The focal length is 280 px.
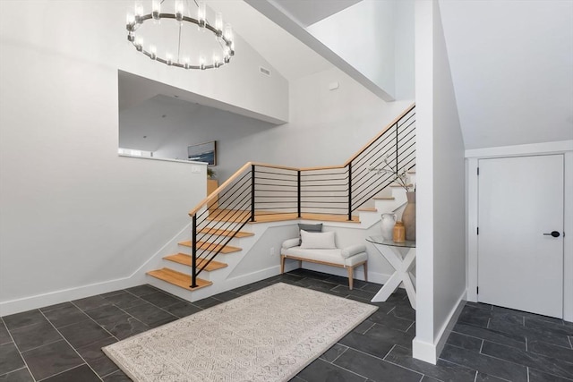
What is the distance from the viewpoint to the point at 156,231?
437 centimetres

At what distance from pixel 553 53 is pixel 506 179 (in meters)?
1.52

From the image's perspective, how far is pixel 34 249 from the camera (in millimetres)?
3242

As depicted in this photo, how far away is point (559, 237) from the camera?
10.1ft

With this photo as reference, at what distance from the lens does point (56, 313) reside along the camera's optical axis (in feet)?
10.2

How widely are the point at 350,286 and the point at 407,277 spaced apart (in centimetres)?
87

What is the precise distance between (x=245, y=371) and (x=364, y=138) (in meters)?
4.46

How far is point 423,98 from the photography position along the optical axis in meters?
2.25

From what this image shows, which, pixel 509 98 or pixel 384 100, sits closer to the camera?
pixel 509 98

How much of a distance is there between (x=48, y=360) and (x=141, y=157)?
2680 millimetres

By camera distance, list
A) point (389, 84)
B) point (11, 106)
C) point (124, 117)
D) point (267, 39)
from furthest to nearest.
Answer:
point (124, 117) > point (267, 39) > point (389, 84) > point (11, 106)

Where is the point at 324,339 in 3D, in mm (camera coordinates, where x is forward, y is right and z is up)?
(2508, 345, -1349)

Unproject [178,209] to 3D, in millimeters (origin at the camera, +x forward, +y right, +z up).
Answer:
(4684, -1829, -319)

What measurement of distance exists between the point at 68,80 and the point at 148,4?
1679mm

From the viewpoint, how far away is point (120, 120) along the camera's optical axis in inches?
334

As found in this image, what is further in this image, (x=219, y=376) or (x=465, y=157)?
(x=465, y=157)

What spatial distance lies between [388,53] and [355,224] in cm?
298

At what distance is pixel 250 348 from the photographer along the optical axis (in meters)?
2.37

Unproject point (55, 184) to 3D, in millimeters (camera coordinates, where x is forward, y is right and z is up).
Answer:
(3365, -2808, 76)

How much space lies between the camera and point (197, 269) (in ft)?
12.5

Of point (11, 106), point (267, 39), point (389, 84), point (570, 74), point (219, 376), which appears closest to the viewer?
point (219, 376)

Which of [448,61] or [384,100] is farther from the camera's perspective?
[384,100]

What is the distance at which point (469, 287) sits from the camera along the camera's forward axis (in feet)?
11.8
